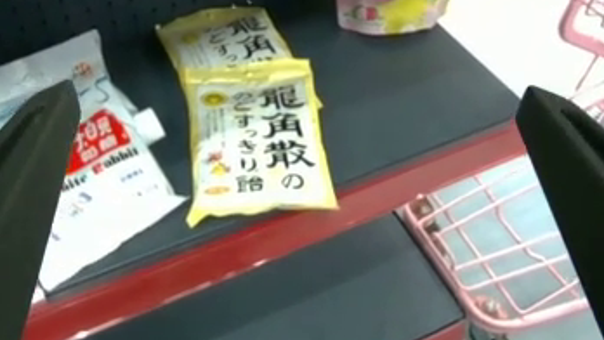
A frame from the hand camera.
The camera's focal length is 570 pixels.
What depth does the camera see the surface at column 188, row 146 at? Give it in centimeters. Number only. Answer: 54.1
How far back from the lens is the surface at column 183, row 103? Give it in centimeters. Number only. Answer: 58.1
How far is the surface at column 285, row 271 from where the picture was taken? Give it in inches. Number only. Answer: 35.5
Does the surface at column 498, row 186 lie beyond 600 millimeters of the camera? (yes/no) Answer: yes
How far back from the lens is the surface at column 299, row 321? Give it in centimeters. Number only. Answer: 85.7
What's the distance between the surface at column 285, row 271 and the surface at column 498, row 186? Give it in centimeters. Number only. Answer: 52.7
